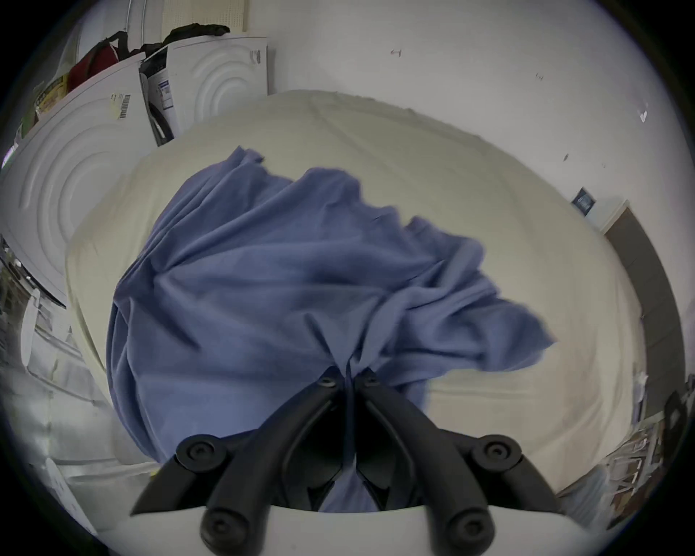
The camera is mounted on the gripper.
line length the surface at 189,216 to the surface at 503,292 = 42.6 centimetres.
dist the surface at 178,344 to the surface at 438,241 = 28.2 centimetres.
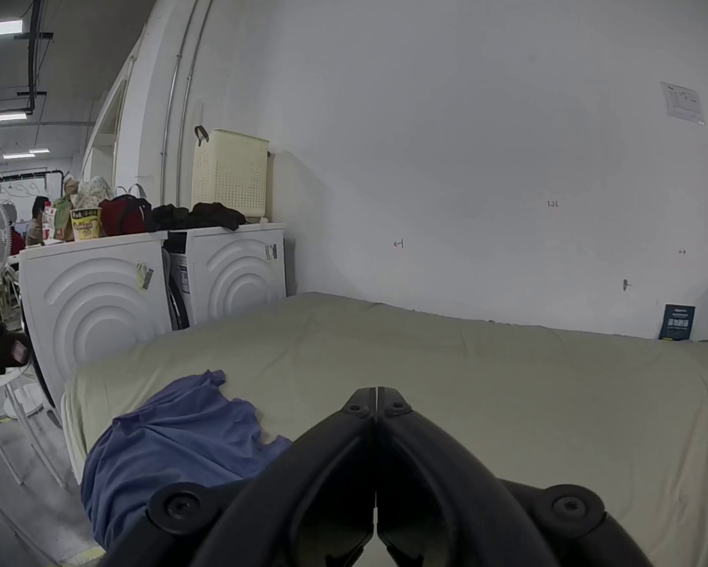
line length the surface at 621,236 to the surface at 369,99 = 127.4 centimetres.
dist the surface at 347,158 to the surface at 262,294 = 79.4 centimetres.
